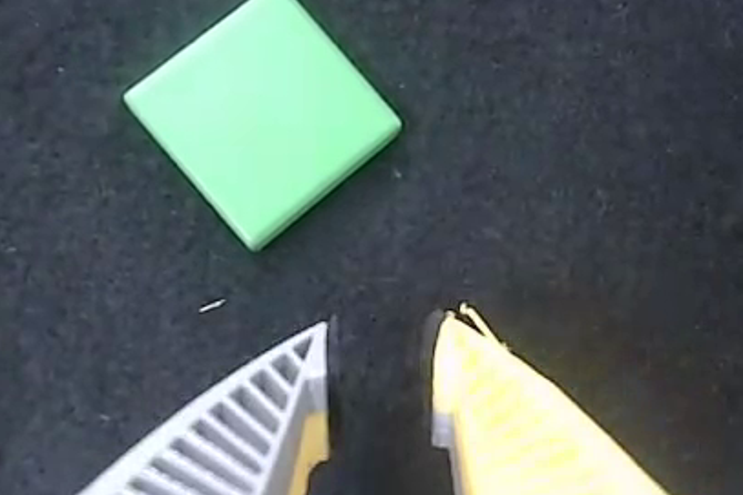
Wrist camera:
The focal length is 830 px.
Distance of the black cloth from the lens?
I'd say 6 inches.
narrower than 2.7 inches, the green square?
yes
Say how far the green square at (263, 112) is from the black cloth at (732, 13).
Somewhere around 4 inches.
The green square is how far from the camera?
I'd say 6 inches.
